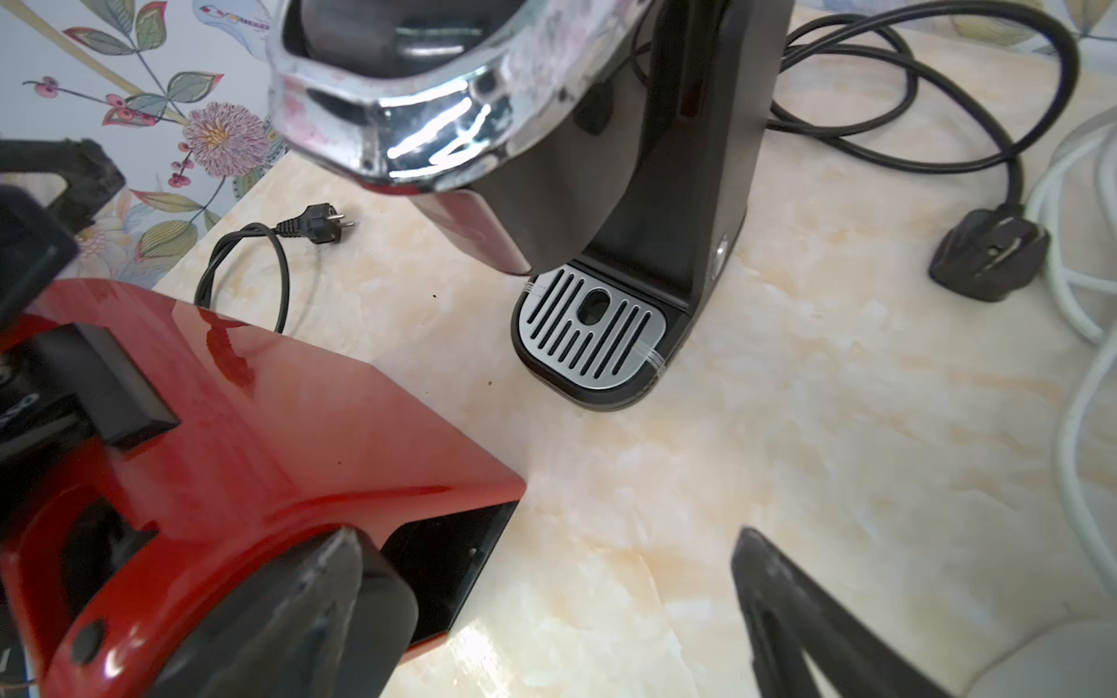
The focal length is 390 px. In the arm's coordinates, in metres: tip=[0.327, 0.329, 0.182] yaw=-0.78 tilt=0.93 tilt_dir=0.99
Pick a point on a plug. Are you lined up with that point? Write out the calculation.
Plug: at (990, 254)
Spot straight below the gripper: (617, 542)
Gap right in the picture ≈ 0.221 m
Gap up in the picture ≈ 0.139 m
Picture right, in the arm's axes = (cos(yaw), sin(yaw)) = (cos(-0.78), sin(-0.78)) = (0.711, -0.703)
Picture up, in the arm's axes = (-sin(yaw), cos(yaw)) = (0.703, 0.711)
Move = gap right · picture right + gap up · picture up = 0.221 · (0.711, -0.703) + 0.139 · (0.703, 0.711) = (0.255, -0.057) m
Goal = tip + move = (0.327, 0.329) + (0.255, -0.057) = (0.582, 0.272) m
Distance to move = √(0.255² + (-0.057)²) = 0.261 m
Lined up (within 0.02 m)? 0.261 ≥ 0.02, so no
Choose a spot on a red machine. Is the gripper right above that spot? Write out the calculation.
Red machine: at (242, 434)
Spot straight below the gripper: (617, 542)
Gap right in the picture ≈ -0.106 m
Gap up in the picture ≈ 0.033 m
Picture right, in the arm's axes = (cos(yaw), sin(yaw)) = (cos(-0.78), sin(-0.78)) = (0.711, -0.703)
Picture up, in the arm's axes = (-sin(yaw), cos(yaw)) = (0.703, 0.711)
Move = gap right · picture right + gap up · picture up = -0.106 · (0.711, -0.703) + 0.033 · (0.703, 0.711) = (-0.052, 0.098) m
Goal = tip + move = (0.327, 0.329) + (-0.052, 0.098) = (0.275, 0.427) m
Distance to move = √((-0.052)² + 0.098²) = 0.111 m
Lined up (within 0.02 m)? 0.111 ≥ 0.02, so no
